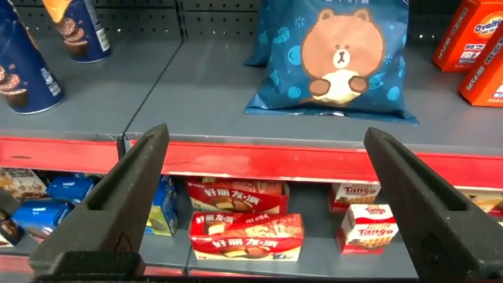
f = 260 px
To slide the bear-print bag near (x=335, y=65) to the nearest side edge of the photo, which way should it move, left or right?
right
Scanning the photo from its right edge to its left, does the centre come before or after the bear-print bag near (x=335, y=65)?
after
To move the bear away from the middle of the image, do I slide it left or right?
right
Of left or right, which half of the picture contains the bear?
right
